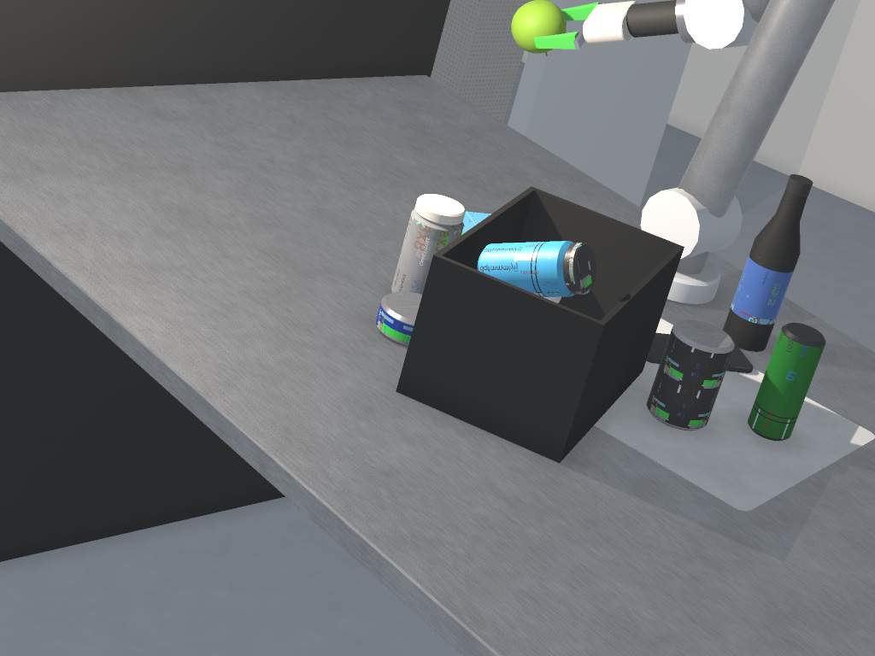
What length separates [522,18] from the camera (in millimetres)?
2612

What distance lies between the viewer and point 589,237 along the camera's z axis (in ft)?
7.43

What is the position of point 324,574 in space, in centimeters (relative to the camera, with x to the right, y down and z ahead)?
(-19.2, 41.9, 322.0)

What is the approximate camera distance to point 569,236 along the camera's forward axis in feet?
7.46

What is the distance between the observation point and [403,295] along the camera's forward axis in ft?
7.35

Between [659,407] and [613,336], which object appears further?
[659,407]

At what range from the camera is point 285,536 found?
10.807 feet

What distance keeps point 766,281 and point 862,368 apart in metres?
0.20

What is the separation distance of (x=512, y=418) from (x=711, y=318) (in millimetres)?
548

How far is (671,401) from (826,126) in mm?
3688

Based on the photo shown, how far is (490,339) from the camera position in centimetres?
202.6

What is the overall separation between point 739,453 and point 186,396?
63.7 centimetres

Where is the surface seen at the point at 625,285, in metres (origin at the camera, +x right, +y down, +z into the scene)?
(0.224, -0.051, 2.265)

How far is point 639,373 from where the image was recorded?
7.497 ft

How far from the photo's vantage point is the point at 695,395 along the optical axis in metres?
2.16

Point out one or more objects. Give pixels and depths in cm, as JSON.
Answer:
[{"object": "jar", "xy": [542, 266], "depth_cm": 203.6}]

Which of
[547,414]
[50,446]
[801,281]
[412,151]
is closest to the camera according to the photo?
[547,414]
